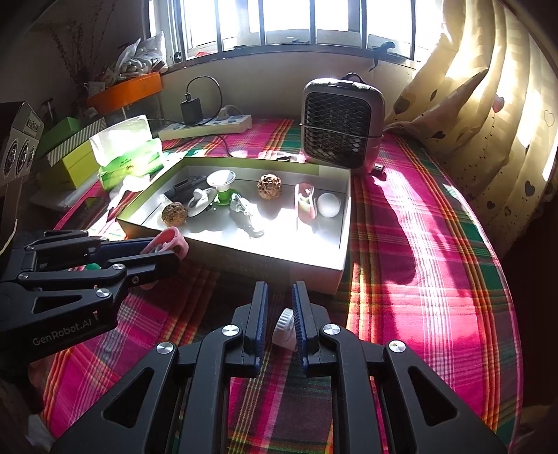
For a two-finger grasp, how wide is the white ball, in mm? Number only.
24
The power strip is how far from the camera, in mm? Number only.
430
Do you think the plaid cloth seen at <423, 278> or the white ball is closer to the camera?
plaid cloth
